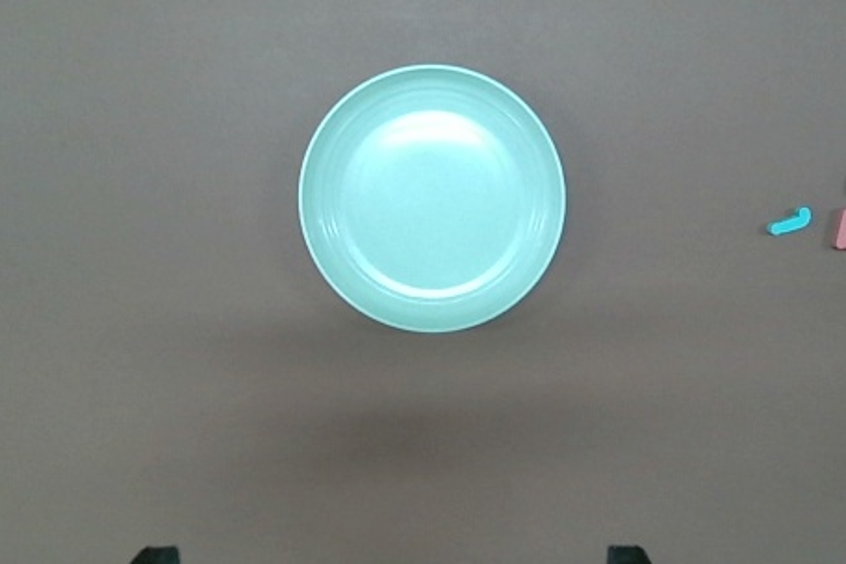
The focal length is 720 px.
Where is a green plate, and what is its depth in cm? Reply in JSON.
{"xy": [429, 175], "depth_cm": 54.9}
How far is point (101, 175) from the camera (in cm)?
55.1
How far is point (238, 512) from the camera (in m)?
0.603
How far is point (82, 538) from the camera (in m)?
0.607
